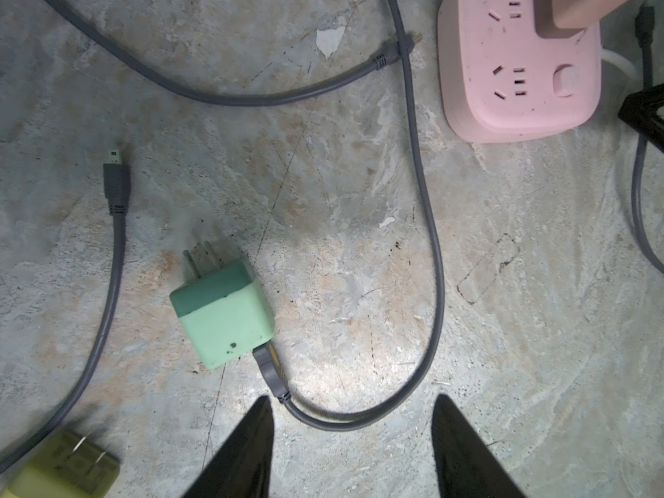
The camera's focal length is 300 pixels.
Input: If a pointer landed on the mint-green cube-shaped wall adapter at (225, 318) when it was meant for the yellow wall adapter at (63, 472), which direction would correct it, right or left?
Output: Left.
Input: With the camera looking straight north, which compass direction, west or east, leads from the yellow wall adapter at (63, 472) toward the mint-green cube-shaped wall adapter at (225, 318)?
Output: East.
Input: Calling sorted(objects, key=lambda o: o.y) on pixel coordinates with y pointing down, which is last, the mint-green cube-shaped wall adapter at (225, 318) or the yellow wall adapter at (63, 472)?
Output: The yellow wall adapter.
